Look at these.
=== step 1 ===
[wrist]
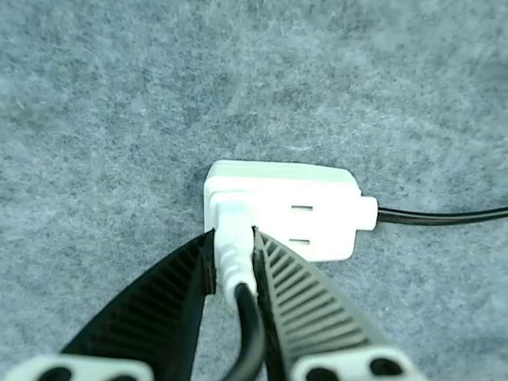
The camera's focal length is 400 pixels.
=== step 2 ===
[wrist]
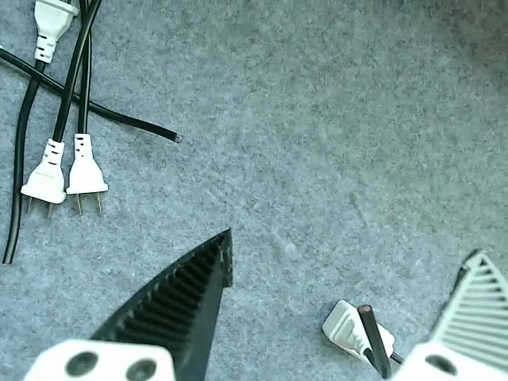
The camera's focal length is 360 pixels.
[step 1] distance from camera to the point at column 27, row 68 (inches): 4
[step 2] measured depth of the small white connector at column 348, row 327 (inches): 11
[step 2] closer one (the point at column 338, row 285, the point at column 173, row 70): point at column 173, row 70
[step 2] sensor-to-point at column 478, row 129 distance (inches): 12
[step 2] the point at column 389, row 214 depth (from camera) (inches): 11
